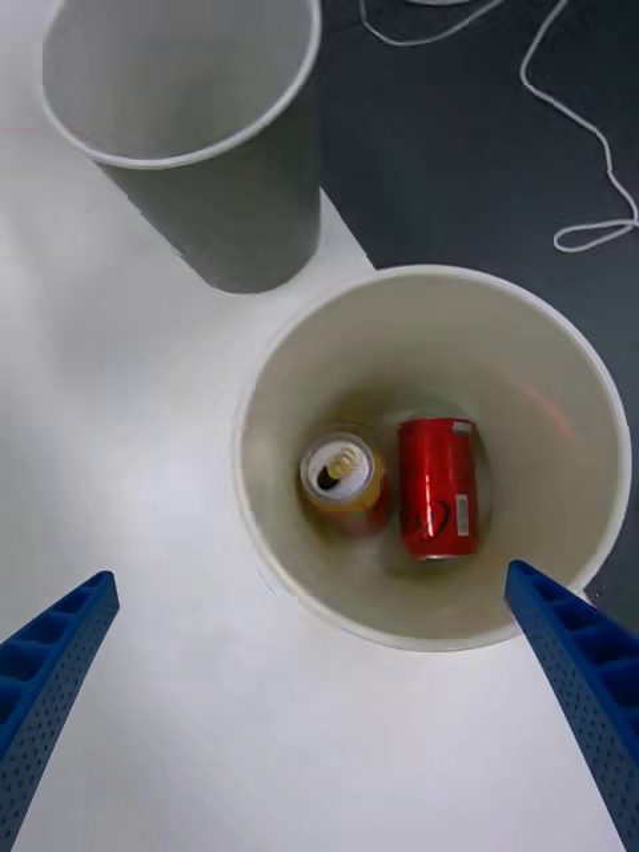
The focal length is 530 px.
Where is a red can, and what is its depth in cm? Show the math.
Pixel: (438, 486)
Edge pixels: (437, 419), (439, 558)
Apparent size = sqrt((439 - 437)**2 + (558 - 419)**2) = 139 px
True size ~ 11.3 cm
Distance = focal length * true size / apparent size = 530 * 11.3 / 139 = 43.1 cm
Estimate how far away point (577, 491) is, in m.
0.31
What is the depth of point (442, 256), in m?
1.36
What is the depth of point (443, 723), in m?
0.45
